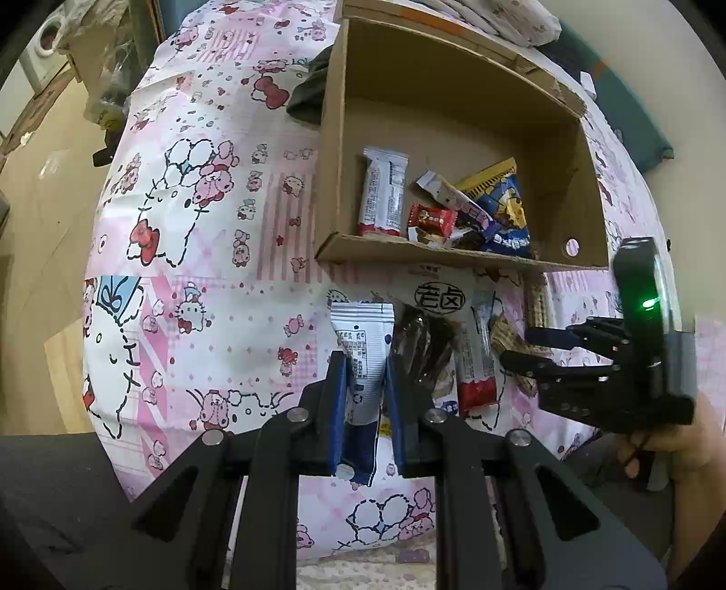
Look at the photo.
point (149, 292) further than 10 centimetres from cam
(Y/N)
Y

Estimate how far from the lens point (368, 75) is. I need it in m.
0.203 metres

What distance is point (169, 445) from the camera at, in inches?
5.8 inches

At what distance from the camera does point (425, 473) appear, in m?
0.064 metres

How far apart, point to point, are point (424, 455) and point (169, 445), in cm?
19.4 centimetres

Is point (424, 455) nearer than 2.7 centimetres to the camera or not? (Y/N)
N

